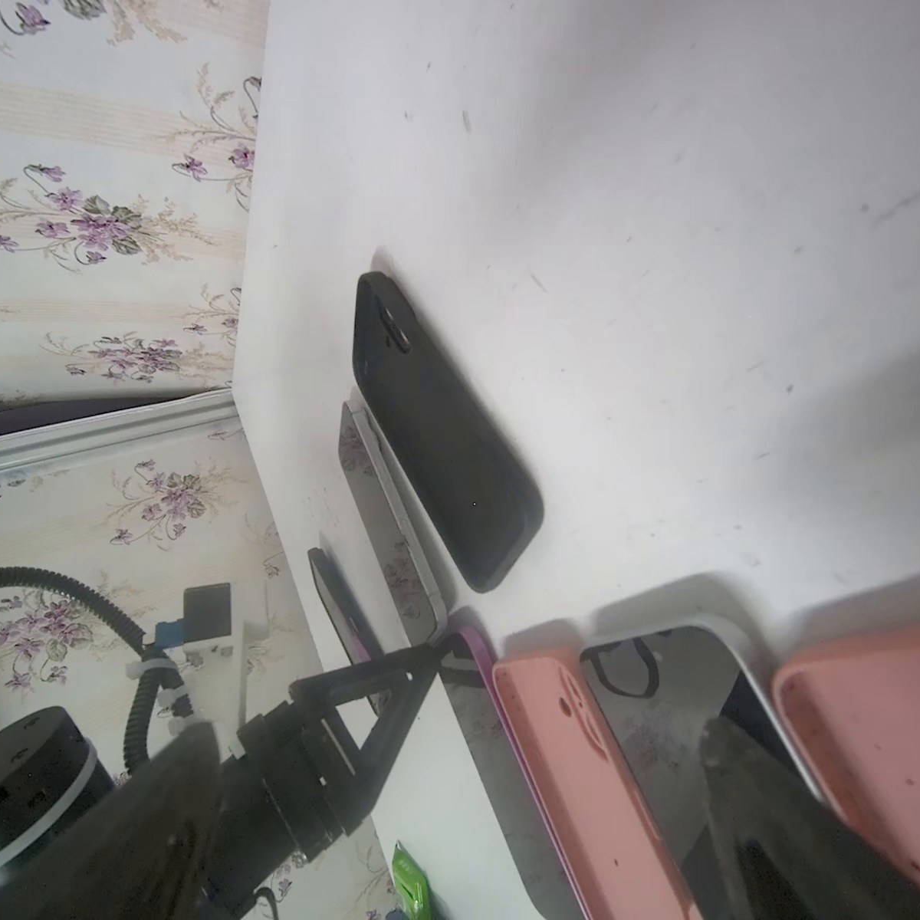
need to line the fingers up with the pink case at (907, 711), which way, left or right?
Right.
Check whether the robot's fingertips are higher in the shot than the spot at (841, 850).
Yes.
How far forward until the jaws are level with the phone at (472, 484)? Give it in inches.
5.6in.
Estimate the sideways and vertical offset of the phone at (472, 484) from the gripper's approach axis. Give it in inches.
0.3in right and 1.1in down.
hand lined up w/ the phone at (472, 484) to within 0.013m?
No.
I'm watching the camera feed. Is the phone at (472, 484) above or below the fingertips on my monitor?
Above.
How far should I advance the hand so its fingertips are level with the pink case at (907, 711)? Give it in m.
0.015m.
